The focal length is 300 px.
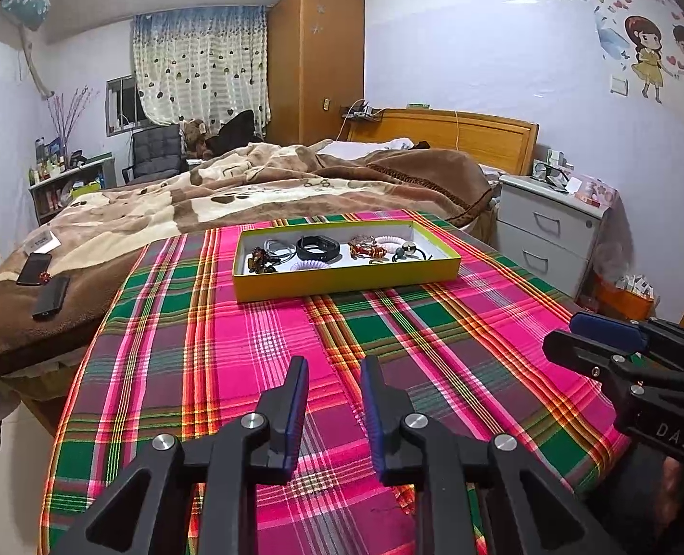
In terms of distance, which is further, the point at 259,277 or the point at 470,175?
the point at 470,175

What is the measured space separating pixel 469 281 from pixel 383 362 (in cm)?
20.1

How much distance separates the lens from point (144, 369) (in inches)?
8.43

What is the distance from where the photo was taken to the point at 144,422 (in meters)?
0.167

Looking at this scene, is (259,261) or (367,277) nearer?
(367,277)

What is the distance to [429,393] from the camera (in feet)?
0.698

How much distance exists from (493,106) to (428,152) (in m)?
0.638

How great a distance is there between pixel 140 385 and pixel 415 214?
59.1 cm

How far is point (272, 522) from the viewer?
12.1cm

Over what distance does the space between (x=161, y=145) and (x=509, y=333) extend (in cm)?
270.7

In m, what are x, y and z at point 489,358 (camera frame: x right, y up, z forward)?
(0.138, -0.075, 0.245)

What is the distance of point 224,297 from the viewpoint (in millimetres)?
324

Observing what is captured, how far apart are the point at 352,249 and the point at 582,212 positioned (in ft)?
2.663

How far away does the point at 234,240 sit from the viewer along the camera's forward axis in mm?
477

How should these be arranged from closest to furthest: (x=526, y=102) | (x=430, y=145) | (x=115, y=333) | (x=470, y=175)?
(x=115, y=333)
(x=470, y=175)
(x=526, y=102)
(x=430, y=145)

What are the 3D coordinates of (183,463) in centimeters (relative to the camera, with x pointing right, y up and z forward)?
(-4.3, -5.0, 5.9)

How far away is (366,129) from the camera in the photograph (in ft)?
6.646

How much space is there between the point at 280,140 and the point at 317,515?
8.541 feet

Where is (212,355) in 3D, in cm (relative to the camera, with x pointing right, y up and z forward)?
(-11.6, -7.0, 24.0)

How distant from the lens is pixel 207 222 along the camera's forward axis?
2.371 feet

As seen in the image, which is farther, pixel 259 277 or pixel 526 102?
pixel 526 102

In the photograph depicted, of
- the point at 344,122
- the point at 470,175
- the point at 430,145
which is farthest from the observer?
the point at 344,122

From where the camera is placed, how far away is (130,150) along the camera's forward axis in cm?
193.3
